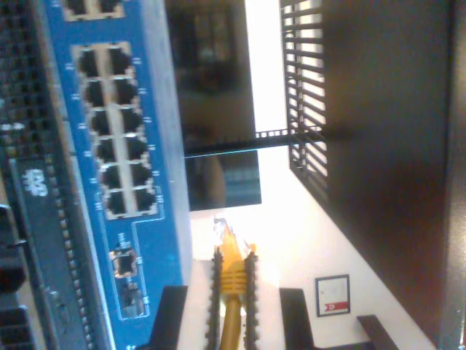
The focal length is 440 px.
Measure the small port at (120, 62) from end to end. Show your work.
True span ≈ 1.2 cm
Edge pixels: (117, 47), (123, 74)
Apparent span = √((123 − 117)² + (74 − 47)²) = 28 px
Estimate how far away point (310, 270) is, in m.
3.624
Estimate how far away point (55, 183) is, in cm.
21.2
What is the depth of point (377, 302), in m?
3.944
